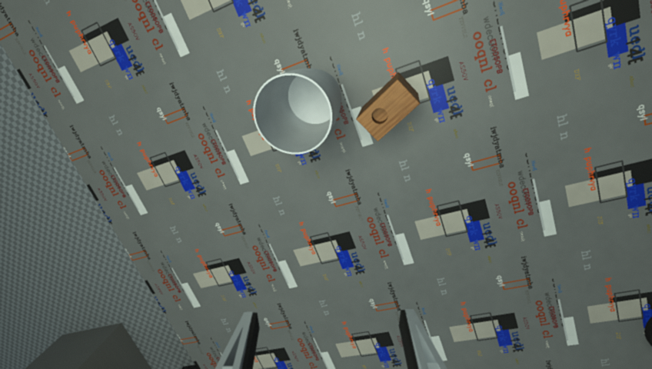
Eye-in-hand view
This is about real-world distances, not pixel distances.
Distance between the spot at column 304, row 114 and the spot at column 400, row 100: 14.5 centimeters
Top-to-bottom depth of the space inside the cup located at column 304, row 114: 10.8 centimeters
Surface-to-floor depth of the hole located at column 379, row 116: 1.3 centimeters
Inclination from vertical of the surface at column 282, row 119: 4°
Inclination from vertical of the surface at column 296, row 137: 3°
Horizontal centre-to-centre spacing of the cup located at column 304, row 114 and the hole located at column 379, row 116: 9.1 centimeters
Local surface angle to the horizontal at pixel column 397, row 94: 0°
